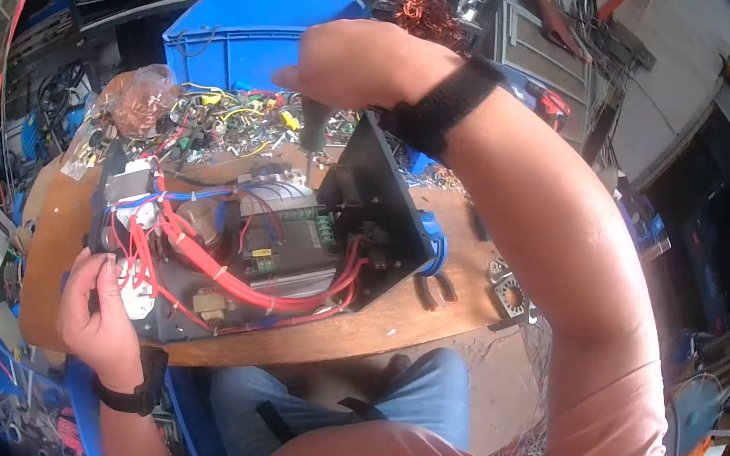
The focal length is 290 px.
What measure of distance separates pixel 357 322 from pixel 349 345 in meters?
0.037

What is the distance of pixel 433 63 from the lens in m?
0.132

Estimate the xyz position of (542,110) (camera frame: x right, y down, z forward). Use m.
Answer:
(0.606, -0.398, 0.793)

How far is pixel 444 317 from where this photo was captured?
0.456 metres

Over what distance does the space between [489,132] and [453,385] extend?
591mm

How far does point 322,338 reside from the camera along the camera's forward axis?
15.21 inches

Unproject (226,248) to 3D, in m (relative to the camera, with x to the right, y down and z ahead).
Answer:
(-0.182, 0.027, 0.351)

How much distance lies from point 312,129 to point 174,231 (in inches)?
6.46

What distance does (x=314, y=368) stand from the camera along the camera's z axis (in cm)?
102.9

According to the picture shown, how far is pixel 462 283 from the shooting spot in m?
0.496

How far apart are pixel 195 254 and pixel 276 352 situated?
202mm

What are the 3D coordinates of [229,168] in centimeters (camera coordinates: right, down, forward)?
(-24.6, -10.9, 47.9)

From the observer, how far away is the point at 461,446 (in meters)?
0.431

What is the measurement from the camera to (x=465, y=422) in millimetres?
495

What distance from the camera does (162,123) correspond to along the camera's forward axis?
46.6 centimetres

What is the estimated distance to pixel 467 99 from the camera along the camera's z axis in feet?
0.424
